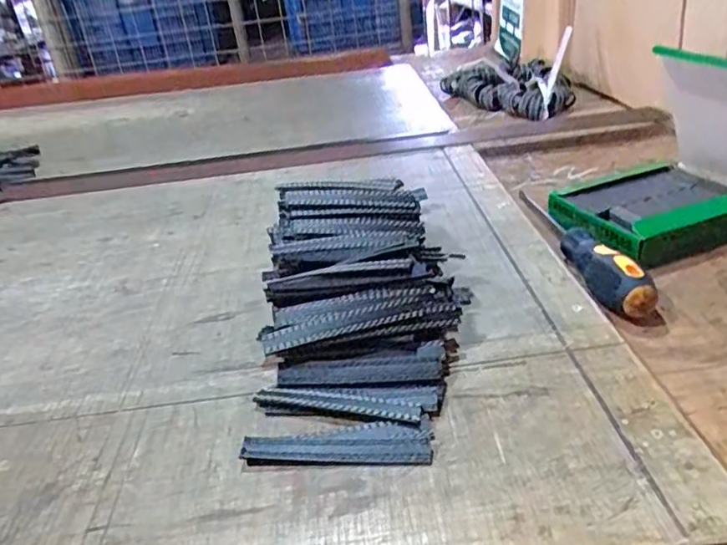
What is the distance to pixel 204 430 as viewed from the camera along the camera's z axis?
0.32 m

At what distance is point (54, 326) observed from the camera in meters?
0.43

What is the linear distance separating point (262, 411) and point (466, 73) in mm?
759

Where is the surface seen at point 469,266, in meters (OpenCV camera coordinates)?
(0.079, -0.005, 0.440)

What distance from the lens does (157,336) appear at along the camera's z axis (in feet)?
1.33

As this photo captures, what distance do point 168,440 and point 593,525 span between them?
212 millimetres

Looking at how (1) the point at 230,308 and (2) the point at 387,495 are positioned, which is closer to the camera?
(2) the point at 387,495

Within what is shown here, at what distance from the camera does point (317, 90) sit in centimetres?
100.4

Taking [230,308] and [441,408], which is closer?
[441,408]

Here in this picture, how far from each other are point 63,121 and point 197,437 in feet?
3.03

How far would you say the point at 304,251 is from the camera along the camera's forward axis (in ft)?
1.33

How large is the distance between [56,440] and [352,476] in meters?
0.17

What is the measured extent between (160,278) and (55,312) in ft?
0.26

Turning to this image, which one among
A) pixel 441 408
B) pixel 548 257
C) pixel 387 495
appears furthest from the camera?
pixel 548 257

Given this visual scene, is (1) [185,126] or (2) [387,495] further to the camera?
(1) [185,126]

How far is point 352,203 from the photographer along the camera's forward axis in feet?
1.39

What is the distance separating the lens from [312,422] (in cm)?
31.1

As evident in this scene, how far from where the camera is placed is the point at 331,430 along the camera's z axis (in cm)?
30.5

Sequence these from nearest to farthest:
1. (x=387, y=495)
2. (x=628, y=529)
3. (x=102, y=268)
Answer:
(x=628, y=529)
(x=387, y=495)
(x=102, y=268)

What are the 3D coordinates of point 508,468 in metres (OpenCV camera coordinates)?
(0.067, 0.091, 0.274)

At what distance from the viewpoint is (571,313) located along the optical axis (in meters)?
0.37

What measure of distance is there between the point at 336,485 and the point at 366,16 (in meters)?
1.57

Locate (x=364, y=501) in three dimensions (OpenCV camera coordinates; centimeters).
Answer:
(0.1, 10.3, 26.7)
